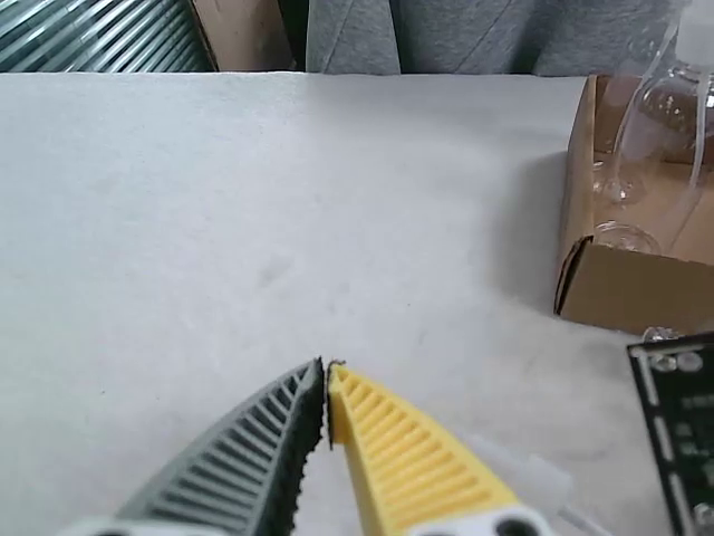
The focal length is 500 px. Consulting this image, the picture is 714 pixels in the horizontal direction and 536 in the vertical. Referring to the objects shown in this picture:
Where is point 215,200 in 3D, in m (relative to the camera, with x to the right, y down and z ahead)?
(-0.095, -0.047, 0.338)

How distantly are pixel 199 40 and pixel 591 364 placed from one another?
3.352ft

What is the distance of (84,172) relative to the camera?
1.205 ft

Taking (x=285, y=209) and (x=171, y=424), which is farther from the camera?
(x=285, y=209)

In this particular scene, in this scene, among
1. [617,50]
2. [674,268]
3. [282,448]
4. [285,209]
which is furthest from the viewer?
[617,50]

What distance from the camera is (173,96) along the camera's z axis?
0.45 m

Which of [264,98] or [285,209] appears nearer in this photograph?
[285,209]

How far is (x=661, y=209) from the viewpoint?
0.31 m

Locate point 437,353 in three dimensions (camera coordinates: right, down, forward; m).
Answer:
(0.040, 0.041, 0.250)

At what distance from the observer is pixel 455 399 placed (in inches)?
9.16

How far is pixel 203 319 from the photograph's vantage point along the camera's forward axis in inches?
10.67

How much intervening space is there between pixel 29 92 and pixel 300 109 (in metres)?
0.26

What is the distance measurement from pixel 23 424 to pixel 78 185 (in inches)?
7.32

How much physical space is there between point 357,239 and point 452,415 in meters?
0.12

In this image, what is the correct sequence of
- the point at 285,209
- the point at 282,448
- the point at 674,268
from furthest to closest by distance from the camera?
the point at 285,209 > the point at 674,268 > the point at 282,448

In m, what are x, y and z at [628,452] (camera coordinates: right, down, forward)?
(0.114, 0.077, 0.214)

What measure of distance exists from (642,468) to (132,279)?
272 mm

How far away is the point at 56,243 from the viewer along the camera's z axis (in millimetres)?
317

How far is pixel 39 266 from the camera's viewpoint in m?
0.30

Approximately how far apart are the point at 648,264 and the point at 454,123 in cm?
21.3

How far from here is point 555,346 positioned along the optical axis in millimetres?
250

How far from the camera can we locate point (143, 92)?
44.8 cm

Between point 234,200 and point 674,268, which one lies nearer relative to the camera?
point 674,268
